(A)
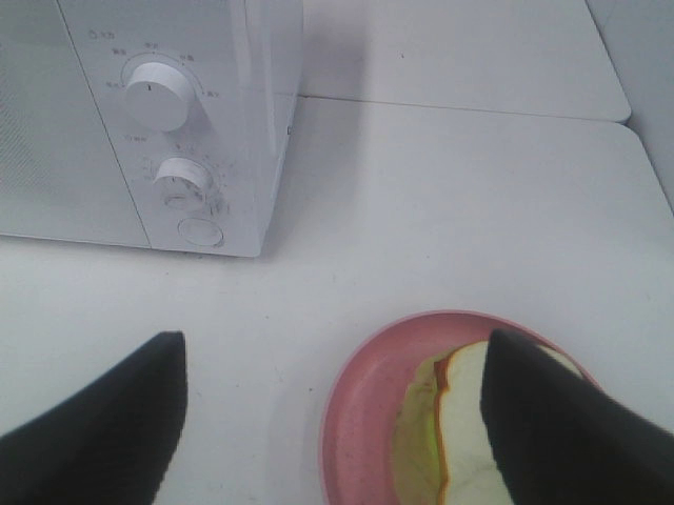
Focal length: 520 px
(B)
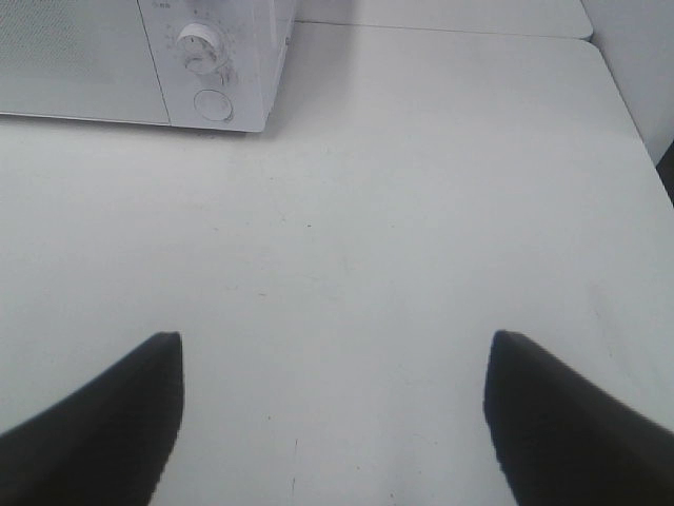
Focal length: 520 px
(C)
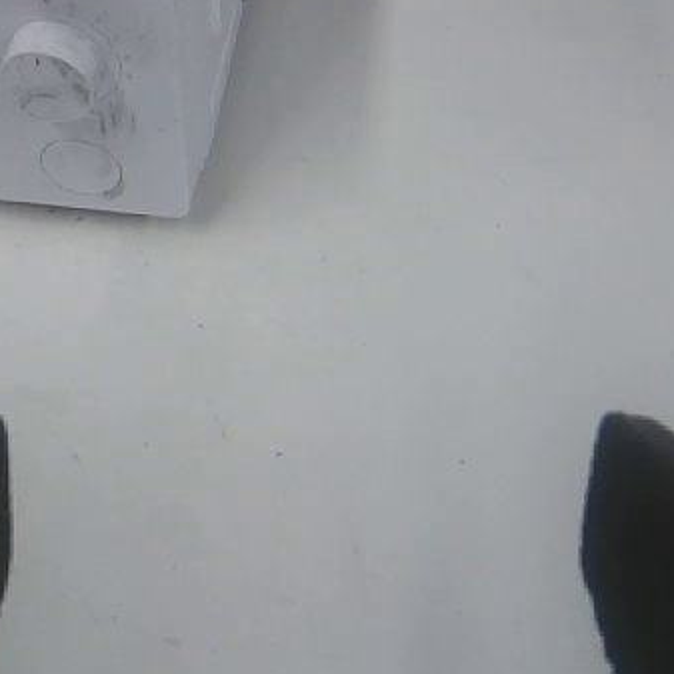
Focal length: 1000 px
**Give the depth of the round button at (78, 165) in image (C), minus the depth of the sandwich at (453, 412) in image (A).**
4.0 in

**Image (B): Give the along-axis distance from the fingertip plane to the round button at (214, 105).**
16.1 in

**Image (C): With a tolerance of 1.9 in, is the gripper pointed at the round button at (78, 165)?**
no

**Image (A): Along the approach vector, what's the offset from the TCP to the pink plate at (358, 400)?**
8.5 in

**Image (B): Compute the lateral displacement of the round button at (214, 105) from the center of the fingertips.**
left 4.2 in

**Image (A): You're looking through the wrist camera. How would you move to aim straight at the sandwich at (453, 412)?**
right 3.0 in and down 6.0 in

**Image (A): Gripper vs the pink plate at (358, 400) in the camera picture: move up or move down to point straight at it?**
down

